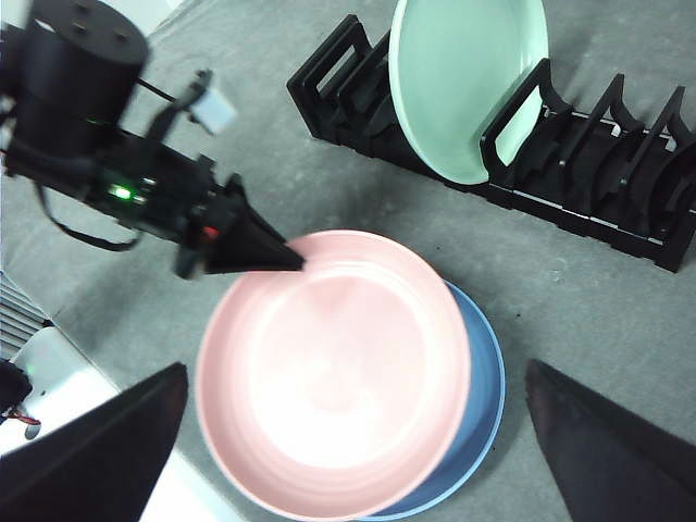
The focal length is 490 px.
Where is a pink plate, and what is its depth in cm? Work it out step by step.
Pixel: (338, 381)
Edge pixels: (196, 376), (505, 376)
Span in pixels = 505 - 196 = 309 px
Physical span ~ 22.3 cm
Depth = focal length * physical span / span in pixels = 490 * 22.3 / 309 = 35.4 cm
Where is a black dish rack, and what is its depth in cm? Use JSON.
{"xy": [609, 163], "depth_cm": 42.2}
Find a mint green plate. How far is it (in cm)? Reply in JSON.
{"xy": [468, 88], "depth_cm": 44.2}
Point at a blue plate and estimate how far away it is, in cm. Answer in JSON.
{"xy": [484, 381], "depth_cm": 36.8}
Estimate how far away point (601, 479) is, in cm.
9.1
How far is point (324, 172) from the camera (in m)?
0.551
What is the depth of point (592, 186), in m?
0.406
